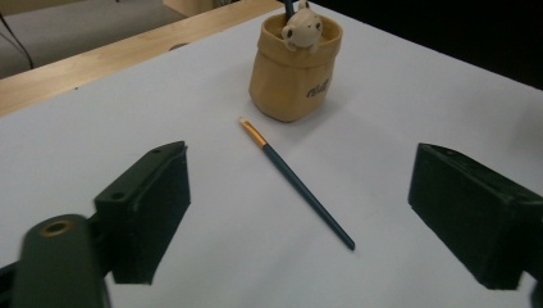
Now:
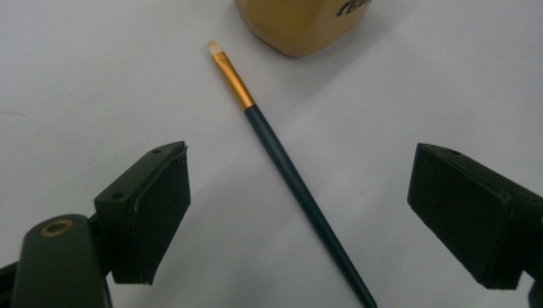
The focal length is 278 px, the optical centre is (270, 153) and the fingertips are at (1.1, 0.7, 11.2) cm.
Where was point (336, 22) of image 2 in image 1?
[307, 101]
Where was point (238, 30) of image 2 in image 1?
[254, 112]
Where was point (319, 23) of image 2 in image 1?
[298, 100]
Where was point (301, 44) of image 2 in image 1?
[289, 112]
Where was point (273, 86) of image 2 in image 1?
[277, 136]
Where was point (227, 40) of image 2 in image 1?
[248, 116]
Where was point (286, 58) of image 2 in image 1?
[282, 123]
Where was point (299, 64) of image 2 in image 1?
[290, 126]
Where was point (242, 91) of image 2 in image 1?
[259, 137]
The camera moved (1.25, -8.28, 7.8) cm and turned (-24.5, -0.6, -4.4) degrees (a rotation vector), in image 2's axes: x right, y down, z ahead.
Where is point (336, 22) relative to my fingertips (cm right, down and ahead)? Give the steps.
Same point in image 1: (307, 101)
Lens distortion: small
With the camera's turn undone = (307, 101) rotated by (24.5, 0.6, 4.4) degrees = (328, -38)
Parallax in y = -38 - 22 = -60 px
Pixels from centre = -38 - 153 = -191 px
Depth = (focal length * move down - pixels from centre * move ahead) / parallax = (278 * (-8.28) - (-191) * 7.8) / (-60) = (-2301.84 - (-1489.8)) / (-60) = -812.04 / (-60) = 13.5 cm
Right of the camera = (x - centre x) * depth / focal length = (336 - 270) * 13.5 / 278 = 3.2 cm
Down from the camera = (y - centre y) * depth / focal length = (22 - 153) * 13.5 / 278 = -6.4 cm
From the fingertips = (right, down, depth) - fingertips = (3.2, -6.4, 13.5) - (1.1, 0.7, 11.2) = (2.1, -7.1, 2.3) cm
If I closed now, would that point be between the fingertips? no
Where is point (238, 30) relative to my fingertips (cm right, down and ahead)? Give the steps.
Same point in image 1: (254, 112)
Lens distortion: small
With the camera's turn undone = (254, 112) rotated by (24.5, 0.6, 4.4) degrees = (263, -28)
Parallax in y = -28 - 30 = -58 px
Pixels from centre = -28 - 153 = -181 px
Depth = (focal length * move down - pixels from centre * move ahead) / parallax = (278 * (-8.28) - (-181) * 7.8) / (-58) = (-2301.84 - (-1411.8)) / (-58) = -890.04 / (-58) = 15.3 cm
Right of the camera = (x - centre x) * depth / focal length = (238 - 270) * 15.3 / 278 = -1.8 cm
Down from the camera = (y - centre y) * depth / focal length = (30 - 153) * 15.3 / 278 = -6.8 cm
From the fingertips = (right, down, depth) - fingertips = (-1.8, -6.8, 15.3) - (1.1, 0.7, 11.2) = (-2.9, -7.5, 4.1) cm
If I closed now, would that point be between the fingertips? no
